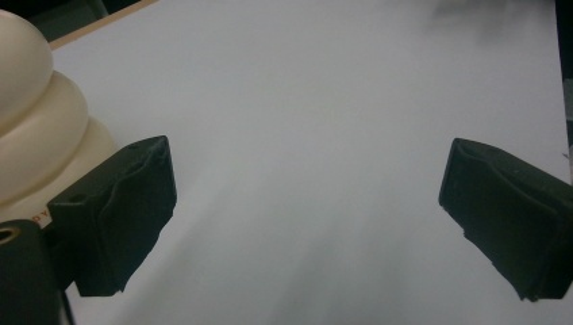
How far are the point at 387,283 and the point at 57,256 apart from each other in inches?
4.75

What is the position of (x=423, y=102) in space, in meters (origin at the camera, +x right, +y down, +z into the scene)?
(0.102, -0.045, 0.218)

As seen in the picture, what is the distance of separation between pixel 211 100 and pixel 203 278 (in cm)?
15.1

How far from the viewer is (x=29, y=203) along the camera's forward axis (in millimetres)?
145

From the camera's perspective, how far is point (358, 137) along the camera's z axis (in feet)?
0.647

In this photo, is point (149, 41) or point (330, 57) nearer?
point (330, 57)

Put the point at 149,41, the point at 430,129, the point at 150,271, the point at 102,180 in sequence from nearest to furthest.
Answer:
the point at 102,180 < the point at 150,271 < the point at 430,129 < the point at 149,41

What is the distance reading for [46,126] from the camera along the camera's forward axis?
14.0 centimetres

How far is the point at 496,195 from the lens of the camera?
71mm

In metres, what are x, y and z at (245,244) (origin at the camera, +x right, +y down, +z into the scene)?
(-0.021, 0.042, 0.150)

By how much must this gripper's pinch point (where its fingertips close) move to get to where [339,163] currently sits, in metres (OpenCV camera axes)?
(0.023, -0.002, 0.071)

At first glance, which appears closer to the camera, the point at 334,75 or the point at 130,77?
the point at 334,75

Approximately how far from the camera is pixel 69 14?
4.863 feet

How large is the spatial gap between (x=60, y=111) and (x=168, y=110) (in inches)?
3.82

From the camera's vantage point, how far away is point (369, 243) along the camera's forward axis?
14.4cm

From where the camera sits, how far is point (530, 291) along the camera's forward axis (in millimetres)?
65

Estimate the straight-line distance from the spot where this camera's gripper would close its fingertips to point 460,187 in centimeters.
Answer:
4.9

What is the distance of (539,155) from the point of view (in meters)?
0.172

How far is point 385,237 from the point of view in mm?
145

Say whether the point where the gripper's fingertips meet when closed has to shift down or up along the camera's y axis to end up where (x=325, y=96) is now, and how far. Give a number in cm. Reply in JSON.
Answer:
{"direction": "up", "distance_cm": 5.4}

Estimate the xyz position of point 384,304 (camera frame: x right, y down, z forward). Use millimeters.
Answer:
(42, 60, 124)

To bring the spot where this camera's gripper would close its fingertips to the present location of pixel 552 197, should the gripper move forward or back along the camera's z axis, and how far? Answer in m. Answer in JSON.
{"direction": "back", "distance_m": 0.051}

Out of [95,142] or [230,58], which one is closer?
[95,142]

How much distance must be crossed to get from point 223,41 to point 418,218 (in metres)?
0.276

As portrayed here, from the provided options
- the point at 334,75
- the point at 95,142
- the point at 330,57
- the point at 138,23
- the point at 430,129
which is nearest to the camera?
the point at 95,142

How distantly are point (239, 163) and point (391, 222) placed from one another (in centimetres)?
9.8

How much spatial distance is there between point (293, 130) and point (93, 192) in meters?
0.156
